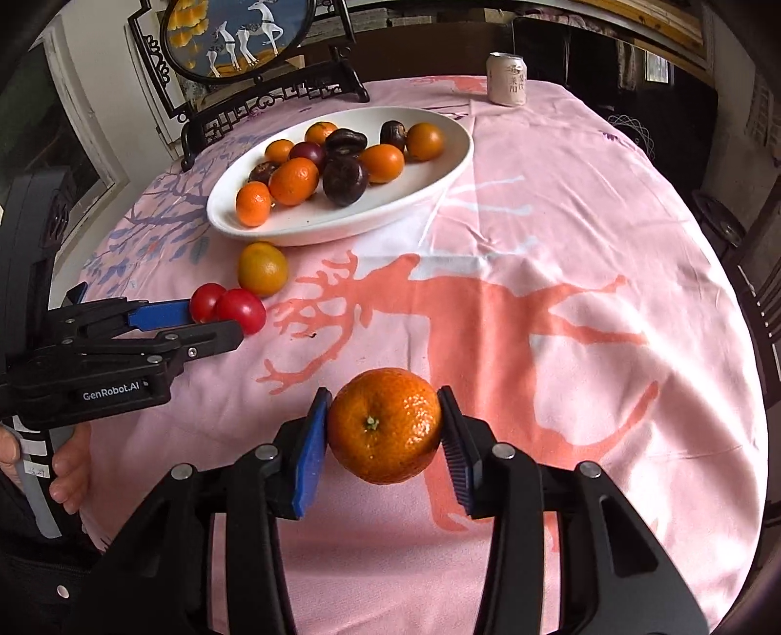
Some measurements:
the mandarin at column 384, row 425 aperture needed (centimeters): 4.0
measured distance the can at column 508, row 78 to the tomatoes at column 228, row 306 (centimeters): 47.6
